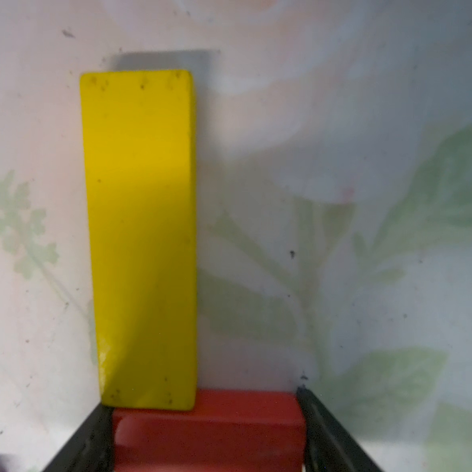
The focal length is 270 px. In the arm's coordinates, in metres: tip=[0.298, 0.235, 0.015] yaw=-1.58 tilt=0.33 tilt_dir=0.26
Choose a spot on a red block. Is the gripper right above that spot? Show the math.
Red block: at (241, 437)
Going straight down, the gripper lands at: (199, 400)
Error right in the image ≈ 0.013 m
Error up in the image ≈ -0.001 m
Image right, in the arm's axes = (cos(yaw), sin(yaw)) = (cos(-1.58), sin(-1.58)) = (-0.009, -1.000)
Image up, in the arm's axes = (-sin(yaw), cos(yaw)) = (1.000, -0.009)
Move = error right × image right + error up × image up = 0.013 × (-0.009, -1.000) + (-0.001) × (1.000, -0.009) = (-0.001, -0.013) m
Target = tip + move = (0.298, 0.235) + (-0.001, -0.013) = (0.297, 0.222) m
Distance to move = √((-0.001)² + (-0.013)²) = 0.013 m
Lined up (within 0.02 m)? 0.013 < 0.02, so yes
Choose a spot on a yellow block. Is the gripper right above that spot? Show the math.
Yellow block: at (137, 105)
Going straight down, the gripper lands at: (199, 400)
Error right in the image ≈ -0.017 m
Error up in the image ≈ 0.088 m
Image right, in the arm's axes = (cos(yaw), sin(yaw)) = (cos(-1.58), sin(-1.58)) = (-0.009, -1.000)
Image up, in the arm's axes = (-sin(yaw), cos(yaw)) = (1.000, -0.009)
Move = error right × image right + error up × image up = -0.017 × (-0.009, -1.000) + 0.088 × (1.000, -0.009) = (0.088, 0.016) m
Target = tip + move = (0.298, 0.235) + (0.088, 0.016) = (0.386, 0.251) m
Distance to move = √(0.088² + 0.016²) = 0.089 m
Lined up (within 0.02 m)? 0.089 ≥ 0.02, so no
